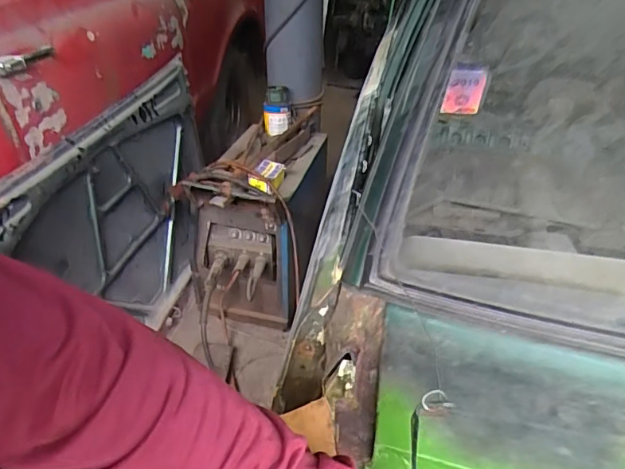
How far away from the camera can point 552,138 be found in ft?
1.88

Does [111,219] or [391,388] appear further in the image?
[111,219]

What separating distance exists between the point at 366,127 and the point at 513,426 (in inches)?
30.40

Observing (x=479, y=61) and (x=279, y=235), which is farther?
(x=279, y=235)

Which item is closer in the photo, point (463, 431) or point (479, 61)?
point (463, 431)

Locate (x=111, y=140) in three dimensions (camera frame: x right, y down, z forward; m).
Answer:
(-0.618, -0.287, 1.493)

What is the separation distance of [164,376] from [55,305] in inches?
3.20

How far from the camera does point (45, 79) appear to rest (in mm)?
1243

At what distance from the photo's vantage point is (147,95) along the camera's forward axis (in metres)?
1.63

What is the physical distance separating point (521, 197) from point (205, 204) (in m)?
1.15

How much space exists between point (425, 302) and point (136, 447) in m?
0.34

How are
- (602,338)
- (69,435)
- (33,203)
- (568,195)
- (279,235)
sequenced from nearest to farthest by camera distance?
(69,435), (602,338), (568,195), (33,203), (279,235)

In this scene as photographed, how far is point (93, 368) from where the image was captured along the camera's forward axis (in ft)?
0.97

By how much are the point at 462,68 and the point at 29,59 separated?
1.01 metres

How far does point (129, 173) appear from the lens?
5.389 ft

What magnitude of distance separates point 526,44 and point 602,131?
0.16 metres

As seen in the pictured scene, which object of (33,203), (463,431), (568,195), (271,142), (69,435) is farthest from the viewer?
(271,142)

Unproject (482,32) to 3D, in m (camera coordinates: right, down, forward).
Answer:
(0.225, -0.268, 0.669)

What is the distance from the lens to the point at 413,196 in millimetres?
592

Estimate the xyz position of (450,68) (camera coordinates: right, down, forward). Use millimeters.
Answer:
(181, -217, 659)

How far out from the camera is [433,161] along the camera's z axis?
0.61 metres

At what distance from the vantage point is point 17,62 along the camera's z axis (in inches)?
44.25

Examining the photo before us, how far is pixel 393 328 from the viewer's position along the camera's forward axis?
53.5cm
